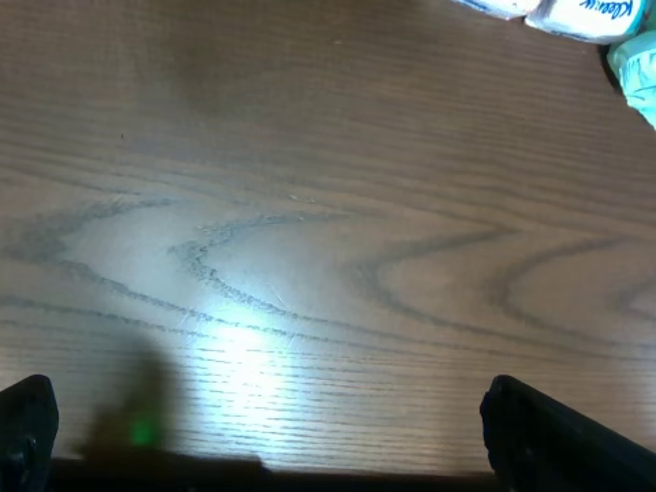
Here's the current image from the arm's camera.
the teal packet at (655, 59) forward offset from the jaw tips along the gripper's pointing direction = 197 millimetres
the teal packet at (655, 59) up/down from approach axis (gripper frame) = Up by 58 millimetres
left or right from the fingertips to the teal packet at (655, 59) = Right
